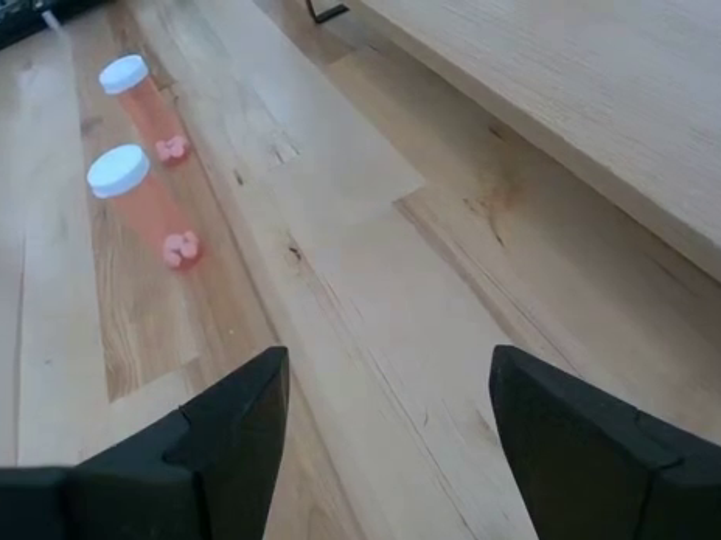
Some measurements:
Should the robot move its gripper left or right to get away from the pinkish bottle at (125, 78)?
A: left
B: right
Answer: B: right
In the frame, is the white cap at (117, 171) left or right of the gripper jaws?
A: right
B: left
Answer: B: left
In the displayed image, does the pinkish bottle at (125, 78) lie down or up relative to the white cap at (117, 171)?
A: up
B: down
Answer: A: up
